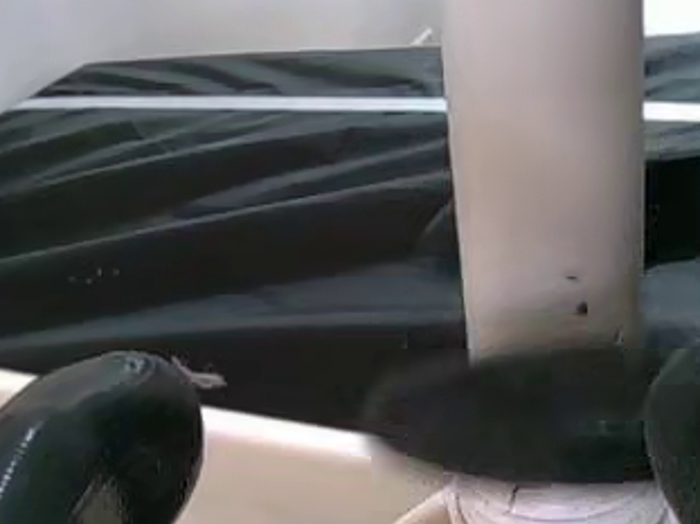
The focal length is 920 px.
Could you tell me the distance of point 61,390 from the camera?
8.2 centimetres

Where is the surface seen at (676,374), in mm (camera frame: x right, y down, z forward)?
(34, 12, 96)

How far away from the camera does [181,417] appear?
0.301 feet

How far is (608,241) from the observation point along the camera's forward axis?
0.192 meters

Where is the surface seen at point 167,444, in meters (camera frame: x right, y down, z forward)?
(-0.017, 0.017, 0.088)

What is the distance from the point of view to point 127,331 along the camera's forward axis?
1.725ft

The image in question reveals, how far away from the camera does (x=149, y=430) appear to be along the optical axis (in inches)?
3.34

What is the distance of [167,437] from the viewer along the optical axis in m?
0.088

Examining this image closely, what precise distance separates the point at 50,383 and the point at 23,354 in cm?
45.3

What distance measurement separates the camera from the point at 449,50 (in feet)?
0.632

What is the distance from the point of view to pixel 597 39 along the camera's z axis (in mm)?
179

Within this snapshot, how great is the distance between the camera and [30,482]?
0.224 ft

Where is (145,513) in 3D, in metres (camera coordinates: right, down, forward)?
(-0.019, 0.023, 0.084)
